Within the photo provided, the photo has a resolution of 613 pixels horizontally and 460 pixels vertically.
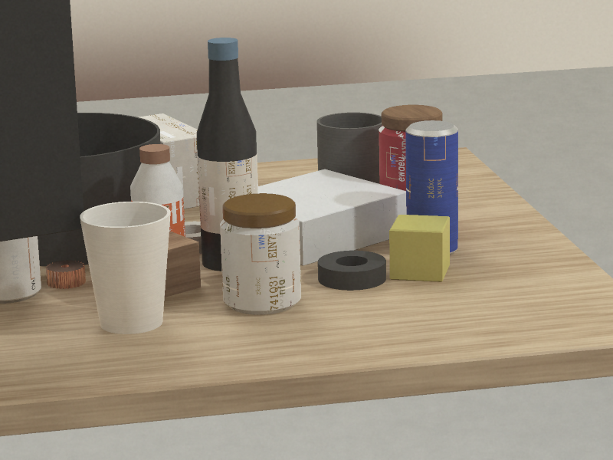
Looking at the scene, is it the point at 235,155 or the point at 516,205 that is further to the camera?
the point at 516,205

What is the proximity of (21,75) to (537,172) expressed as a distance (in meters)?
3.859

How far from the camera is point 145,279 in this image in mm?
1603

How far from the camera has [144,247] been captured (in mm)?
1589

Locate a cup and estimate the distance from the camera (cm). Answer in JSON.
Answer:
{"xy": [128, 263], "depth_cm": 159.1}

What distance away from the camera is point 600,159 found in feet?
17.814

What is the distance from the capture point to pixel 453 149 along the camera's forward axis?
1.780 meters

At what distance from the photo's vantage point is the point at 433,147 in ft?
5.807

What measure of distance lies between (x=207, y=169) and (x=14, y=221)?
0.760 feet

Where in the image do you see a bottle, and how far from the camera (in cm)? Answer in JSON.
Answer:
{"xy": [223, 146], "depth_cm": 174.5}

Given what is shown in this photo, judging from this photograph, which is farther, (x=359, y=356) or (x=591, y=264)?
(x=591, y=264)

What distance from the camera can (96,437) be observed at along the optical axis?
11.548 feet

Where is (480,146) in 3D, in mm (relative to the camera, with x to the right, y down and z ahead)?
(553, -265, 5616)

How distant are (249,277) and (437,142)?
10.20 inches

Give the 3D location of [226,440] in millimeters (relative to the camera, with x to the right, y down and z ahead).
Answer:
(-159, 416, 3490)

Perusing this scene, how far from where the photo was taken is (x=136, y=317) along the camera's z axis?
1.614 m

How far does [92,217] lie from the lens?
1635mm

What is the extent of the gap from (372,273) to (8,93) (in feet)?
1.304

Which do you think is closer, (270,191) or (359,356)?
(359,356)
